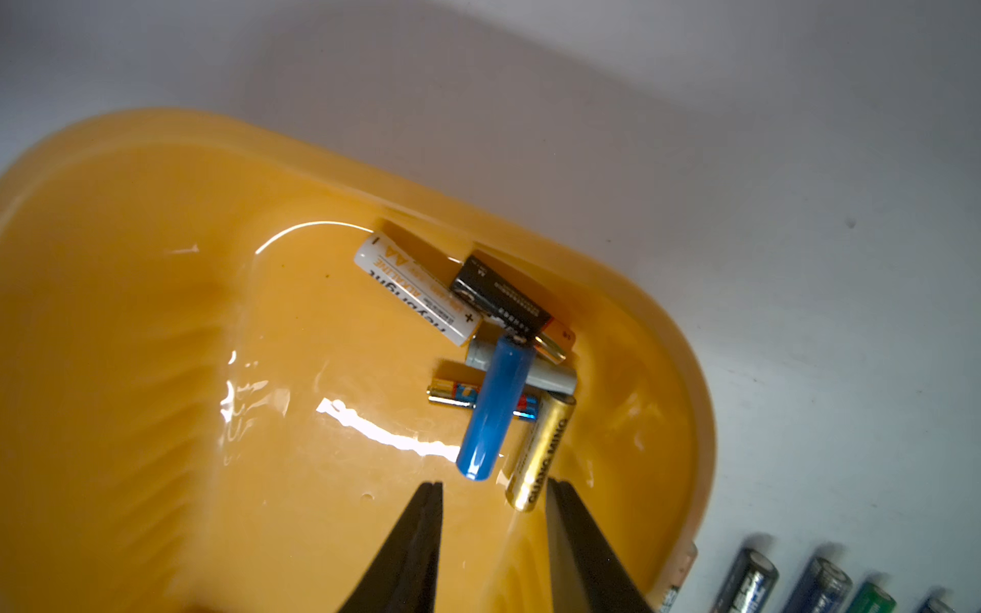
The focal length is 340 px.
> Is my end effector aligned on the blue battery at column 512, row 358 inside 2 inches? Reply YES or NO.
YES
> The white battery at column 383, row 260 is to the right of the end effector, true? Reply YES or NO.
NO
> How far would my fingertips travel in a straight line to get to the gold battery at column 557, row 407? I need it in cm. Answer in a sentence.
The straight-line distance between the gripper tips and the gold battery at column 557, row 407 is 4.6 centimetres.
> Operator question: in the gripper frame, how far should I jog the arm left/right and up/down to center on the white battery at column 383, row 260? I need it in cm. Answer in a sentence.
The sideways and vertical offset from the gripper's axis to the white battery at column 383, row 260 is 3.7 centimetres left and 4.8 centimetres up.
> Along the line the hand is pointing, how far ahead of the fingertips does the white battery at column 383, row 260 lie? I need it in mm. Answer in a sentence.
To be level with the white battery at column 383, row 260, the gripper must still advance 49 millimetres.
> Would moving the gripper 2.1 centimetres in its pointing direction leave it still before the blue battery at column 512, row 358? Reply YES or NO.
YES
